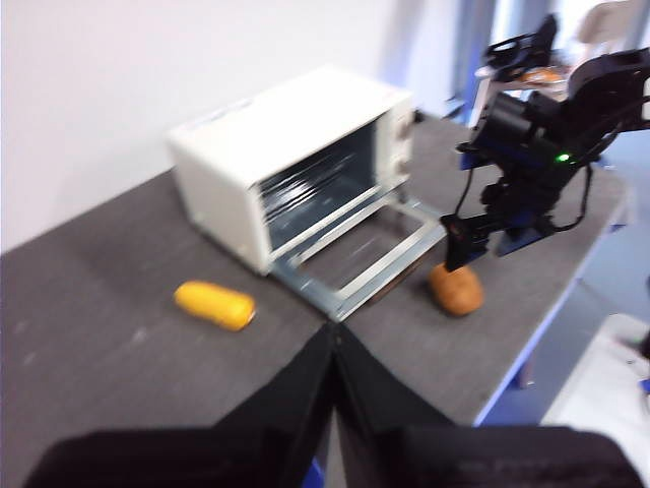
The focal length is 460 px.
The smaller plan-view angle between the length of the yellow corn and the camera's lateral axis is 28°.
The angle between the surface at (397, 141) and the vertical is 2°.
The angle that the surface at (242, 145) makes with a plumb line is 90°.
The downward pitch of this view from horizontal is 43°.
